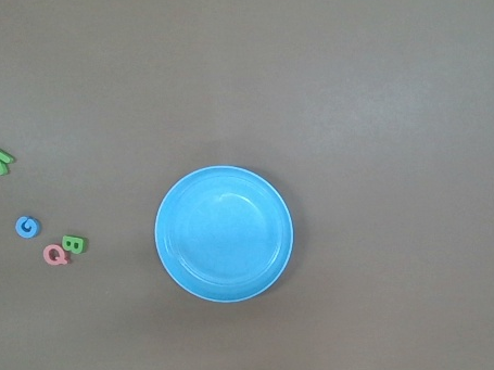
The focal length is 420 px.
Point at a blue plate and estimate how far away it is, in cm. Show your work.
Pixel: (225, 228)
Opposite edges: (175, 185), (272, 282)
Size in pixels = √((272 - 175)² + (282 - 185)²) = 137 px
True size ≈ 19.7 cm
Distance = focal length × true size / size in pixels = 420 × 19.7 / 137 = 60.4 cm
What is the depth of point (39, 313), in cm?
65.3
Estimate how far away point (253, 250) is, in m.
0.622
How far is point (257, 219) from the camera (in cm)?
61.7
